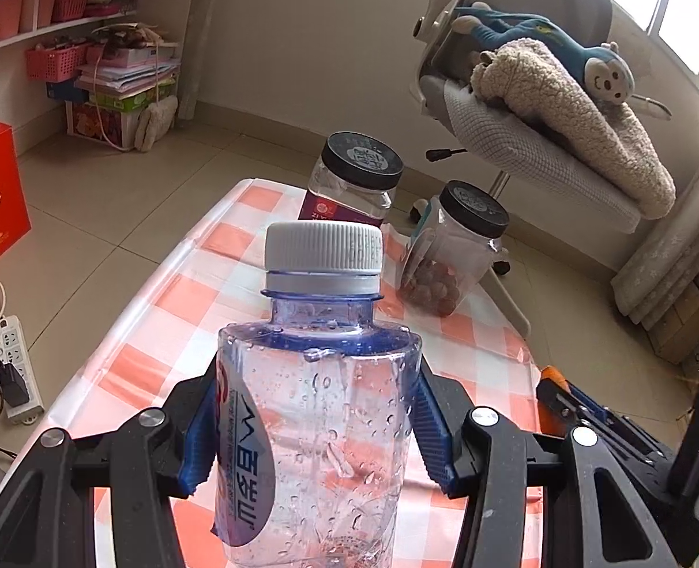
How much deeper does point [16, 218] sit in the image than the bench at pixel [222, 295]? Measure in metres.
0.16 meters
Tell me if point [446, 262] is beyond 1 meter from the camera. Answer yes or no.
no
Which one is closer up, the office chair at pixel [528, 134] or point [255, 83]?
the office chair at pixel [528, 134]
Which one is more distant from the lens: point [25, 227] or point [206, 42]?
point [206, 42]
